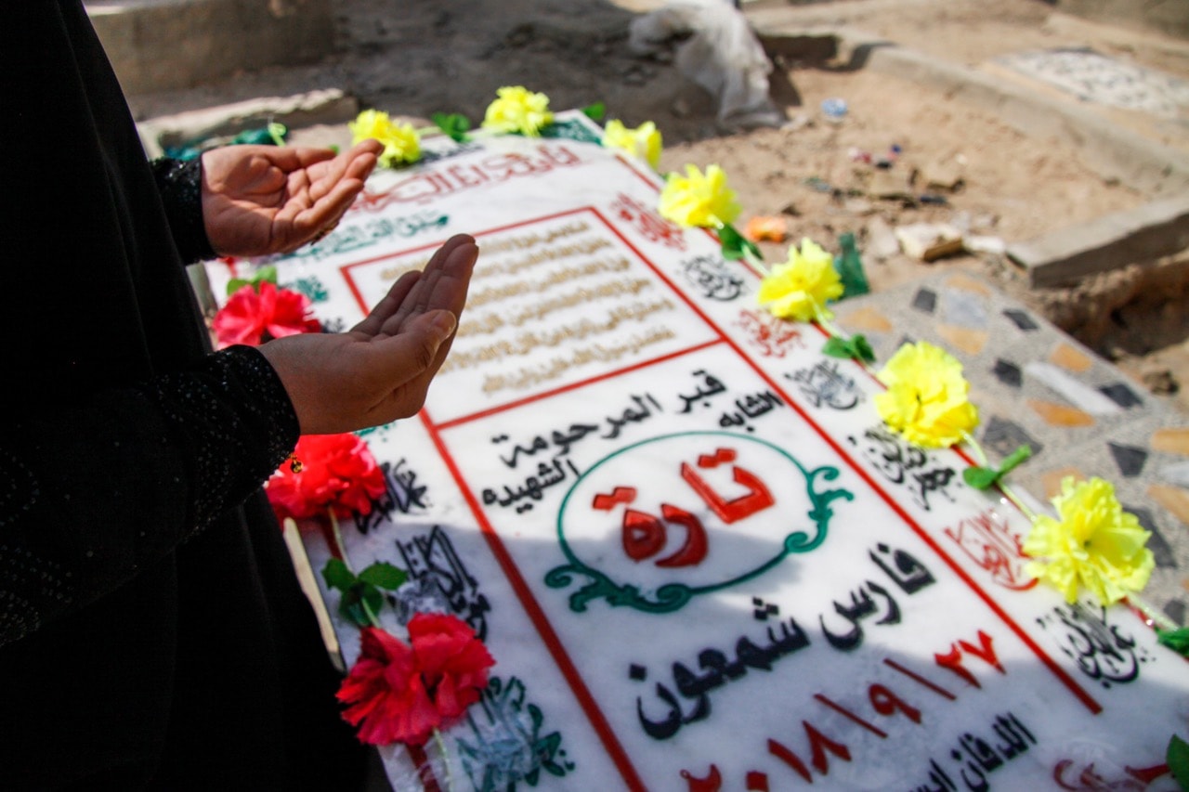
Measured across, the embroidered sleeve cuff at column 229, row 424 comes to 105 mm.
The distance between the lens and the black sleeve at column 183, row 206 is 940 mm.
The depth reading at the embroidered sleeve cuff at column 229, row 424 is 670 mm.
